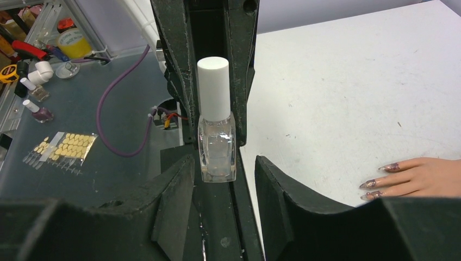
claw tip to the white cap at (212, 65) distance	0.063 metres
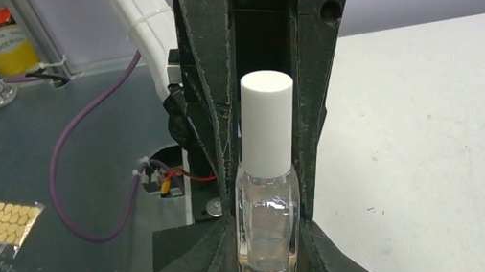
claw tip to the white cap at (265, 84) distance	0.055 metres
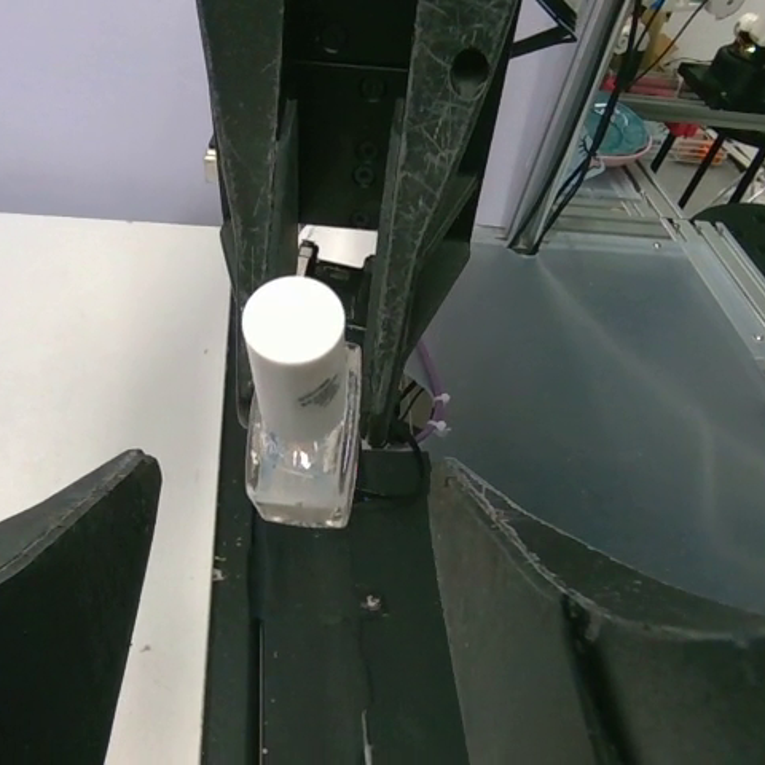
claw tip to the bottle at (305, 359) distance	0.055 metres
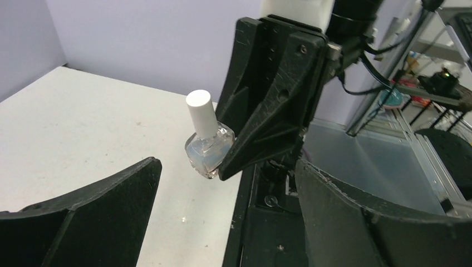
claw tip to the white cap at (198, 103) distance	0.041 metres
